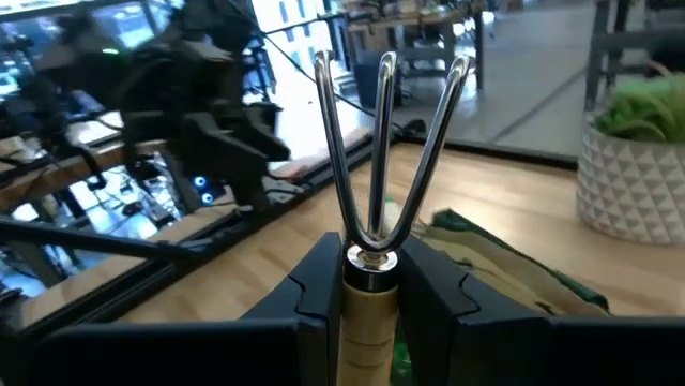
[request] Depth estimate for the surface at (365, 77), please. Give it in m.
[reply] 3.60 m
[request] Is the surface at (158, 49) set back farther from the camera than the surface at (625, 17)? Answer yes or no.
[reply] no
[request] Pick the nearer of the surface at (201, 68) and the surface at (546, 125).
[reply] the surface at (201, 68)
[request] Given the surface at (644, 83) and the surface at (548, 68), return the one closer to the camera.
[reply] the surface at (644, 83)
